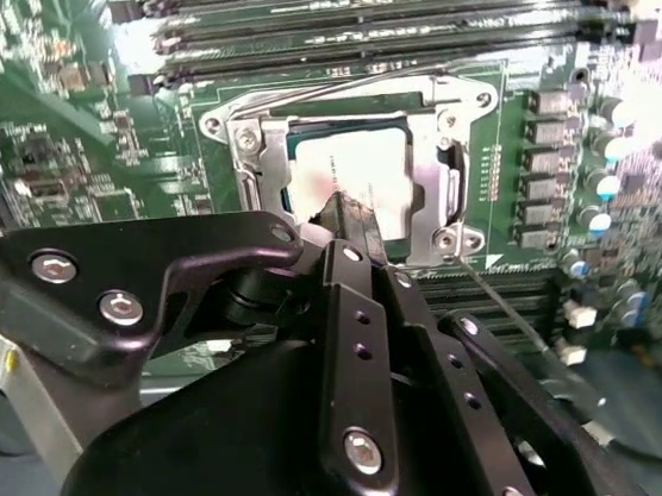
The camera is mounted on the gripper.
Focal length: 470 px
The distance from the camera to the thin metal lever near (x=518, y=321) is sixteen centimetres.
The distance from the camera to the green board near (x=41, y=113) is sixteen centimetres.
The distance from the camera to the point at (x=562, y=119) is sixteen centimetres.
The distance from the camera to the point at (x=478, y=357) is twelve centimetres.
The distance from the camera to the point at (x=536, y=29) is fifteen centimetres.
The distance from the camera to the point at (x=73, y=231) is eight centimetres.
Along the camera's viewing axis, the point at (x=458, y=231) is nineteen centimetres out.
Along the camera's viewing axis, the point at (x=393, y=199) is seventeen centimetres out.
